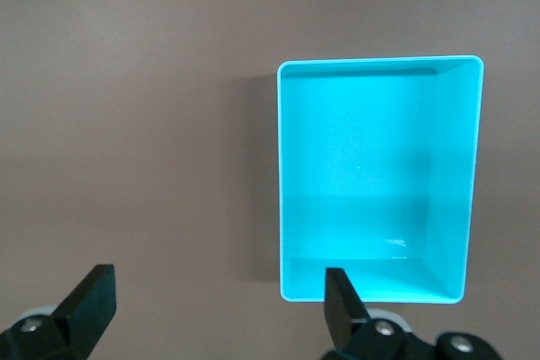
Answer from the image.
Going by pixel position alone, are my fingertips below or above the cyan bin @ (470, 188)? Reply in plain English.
The fingertips appear below the cyan bin @ (470, 188) in the picture.
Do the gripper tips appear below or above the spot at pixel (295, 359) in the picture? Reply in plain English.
In the picture, the gripper tips are above the spot at pixel (295, 359).
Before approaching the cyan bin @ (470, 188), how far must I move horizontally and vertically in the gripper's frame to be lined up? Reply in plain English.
The gripper should go 29.6 cm to the right and 3.0 cm down.
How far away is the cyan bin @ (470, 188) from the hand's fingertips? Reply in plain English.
Around 40.9 cm to the cyan bin.
